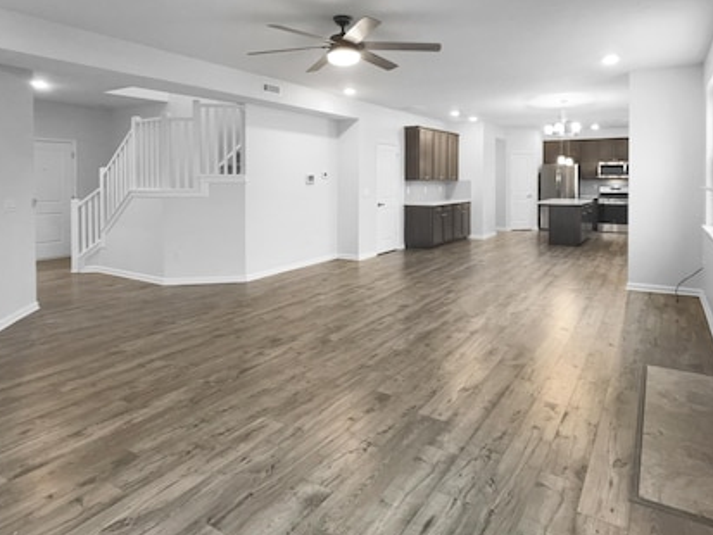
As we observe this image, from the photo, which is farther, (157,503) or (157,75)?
(157,75)

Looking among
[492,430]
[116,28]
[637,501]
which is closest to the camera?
[637,501]

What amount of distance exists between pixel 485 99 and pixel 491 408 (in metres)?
5.86

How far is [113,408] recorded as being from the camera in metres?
3.14

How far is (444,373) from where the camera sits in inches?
137

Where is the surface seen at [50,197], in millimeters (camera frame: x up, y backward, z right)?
(1211, -8487, -5044)

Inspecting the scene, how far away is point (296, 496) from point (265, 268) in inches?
200

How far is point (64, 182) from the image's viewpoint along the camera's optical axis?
855cm

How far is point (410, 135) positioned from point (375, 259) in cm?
263

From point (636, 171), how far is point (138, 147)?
633 cm

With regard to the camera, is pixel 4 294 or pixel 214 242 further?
pixel 214 242

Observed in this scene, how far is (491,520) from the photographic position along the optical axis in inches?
79.4

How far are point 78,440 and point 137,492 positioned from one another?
0.68 metres

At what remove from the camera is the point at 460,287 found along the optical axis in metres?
6.15

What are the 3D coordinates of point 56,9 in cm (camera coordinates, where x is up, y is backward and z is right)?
(201, -379, -231)

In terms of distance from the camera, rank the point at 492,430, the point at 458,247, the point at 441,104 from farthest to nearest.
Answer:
the point at 458,247, the point at 441,104, the point at 492,430

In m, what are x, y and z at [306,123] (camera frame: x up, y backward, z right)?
(2.25, -7.49, -0.75)

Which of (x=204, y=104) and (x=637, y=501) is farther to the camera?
(x=204, y=104)

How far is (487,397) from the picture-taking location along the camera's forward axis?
3.09m

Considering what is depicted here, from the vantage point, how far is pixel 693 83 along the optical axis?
4.99 m

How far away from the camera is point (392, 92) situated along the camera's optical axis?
6.94 m

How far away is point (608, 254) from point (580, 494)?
738cm

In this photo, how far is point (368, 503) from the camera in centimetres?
216
